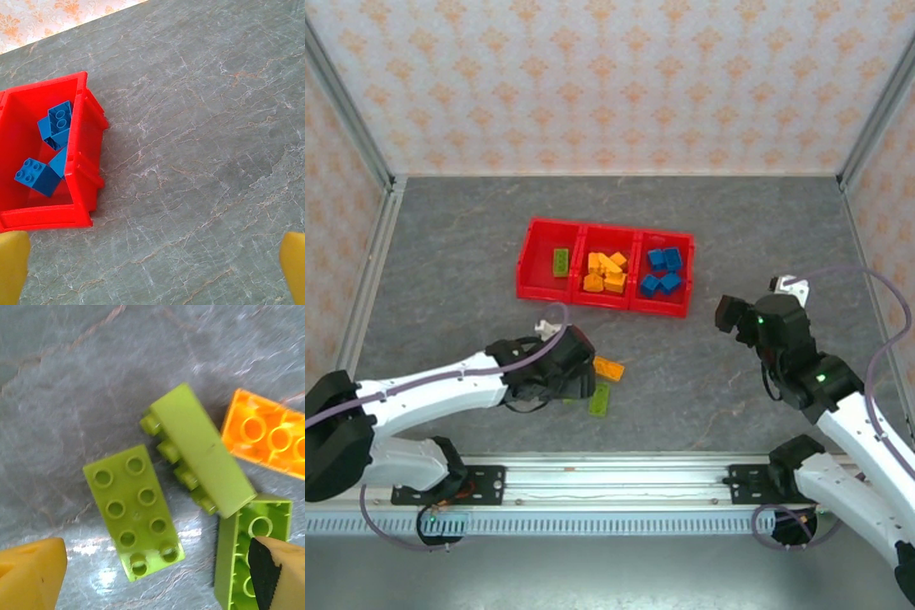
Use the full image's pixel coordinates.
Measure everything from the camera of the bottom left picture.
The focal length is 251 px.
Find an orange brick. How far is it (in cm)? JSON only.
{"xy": [280, 445], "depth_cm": 13.0}
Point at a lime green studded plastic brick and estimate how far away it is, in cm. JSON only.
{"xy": [133, 511], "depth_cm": 12.1}
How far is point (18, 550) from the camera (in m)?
0.080
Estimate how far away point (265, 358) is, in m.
0.147
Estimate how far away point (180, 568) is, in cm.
14.9
